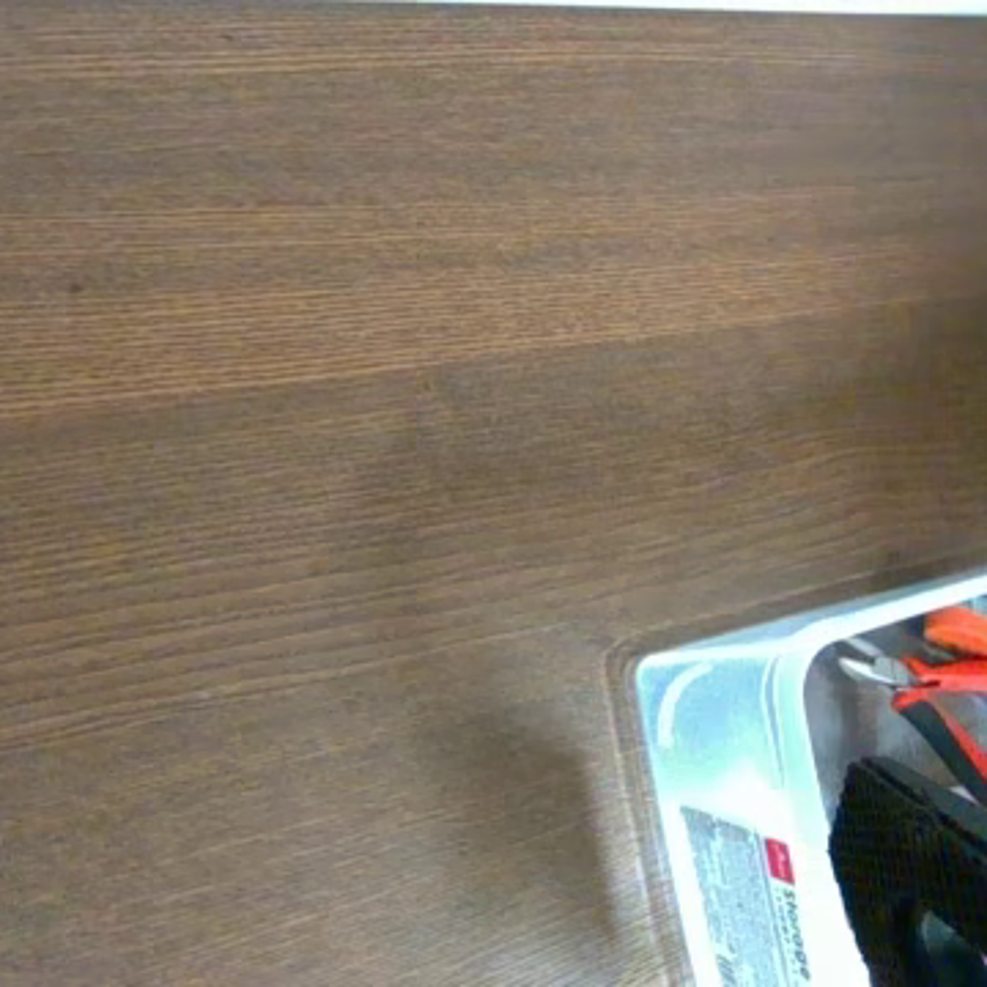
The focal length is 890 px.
Up or down in my own frame, to aim at the white label seen at [741, 862]? Use a full sentence.
=> In my own camera frame, to point at the white label seen at [741, 862] I have to go down.
distance left right from fingers to the white label seen at [741, 862]? Report lengths in cm. Use a full sentence.
=> Measured left/right from the fingertips, the white label seen at [741, 862] sits 10.2 cm right.
Checking: how far is the white label seen at [741, 862] from my camera right now? Report lengths in cm. Use a full sentence.
=> The range from the camera to the white label seen at [741, 862] is 28.0 cm.
What is the forward (approach-axis) distance from the jaw tips to the pliers seen at [919, 681]? Report lengths in cm. Use a full sentence.
=> The forward offset of the pliers seen at [919, 681] from the gripper's fingertips along the gripper's pointing direction is 22.5 cm.
How distant is the container seen at [755, 722] from the gripper fingertips? Report lengths in cm. Use a full sentence.
=> The Euclidean distance from the gripper fingertips to the container seen at [755, 722] is 19.6 cm.
My fingers vs the pliers seen at [919, 681]: how far apart, left to right? Report lengths in cm. Use a full sentence.
=> For the fingers to line up with the pliers seen at [919, 681], the hand should shift 20.6 cm right.
